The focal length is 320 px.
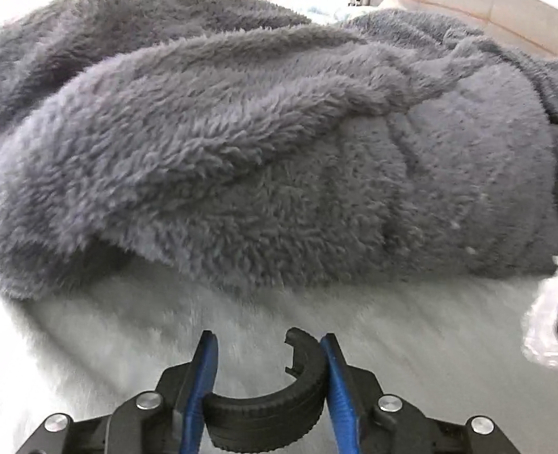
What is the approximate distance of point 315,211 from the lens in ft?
0.37

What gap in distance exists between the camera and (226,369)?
5.25 inches

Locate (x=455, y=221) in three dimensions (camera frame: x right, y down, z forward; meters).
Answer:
(0.083, -0.004, 0.136)

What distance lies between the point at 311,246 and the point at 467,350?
121 millimetres

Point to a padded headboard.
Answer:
[480,12]

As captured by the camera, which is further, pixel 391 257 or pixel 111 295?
pixel 111 295

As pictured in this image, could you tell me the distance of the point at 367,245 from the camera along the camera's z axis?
0.12 meters

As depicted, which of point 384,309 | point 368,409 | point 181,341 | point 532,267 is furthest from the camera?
point 532,267

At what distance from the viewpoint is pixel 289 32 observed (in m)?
0.15

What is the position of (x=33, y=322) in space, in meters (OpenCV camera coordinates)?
(-0.125, 0.045, 0.123)

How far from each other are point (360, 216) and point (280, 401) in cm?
7.3

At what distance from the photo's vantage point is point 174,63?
0.334ft

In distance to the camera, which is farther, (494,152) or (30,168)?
(494,152)

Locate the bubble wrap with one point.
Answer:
[550, 319]

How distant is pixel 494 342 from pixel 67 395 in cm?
23.3

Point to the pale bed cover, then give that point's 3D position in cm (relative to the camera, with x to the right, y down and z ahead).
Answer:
[454,384], at (9.2, 7.9, 13.4)

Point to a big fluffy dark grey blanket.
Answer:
(271, 149)

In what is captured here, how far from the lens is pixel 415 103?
155 millimetres

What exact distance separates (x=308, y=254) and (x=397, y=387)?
82mm

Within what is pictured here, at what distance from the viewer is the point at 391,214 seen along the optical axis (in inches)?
4.99

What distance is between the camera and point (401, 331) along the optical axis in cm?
16.0
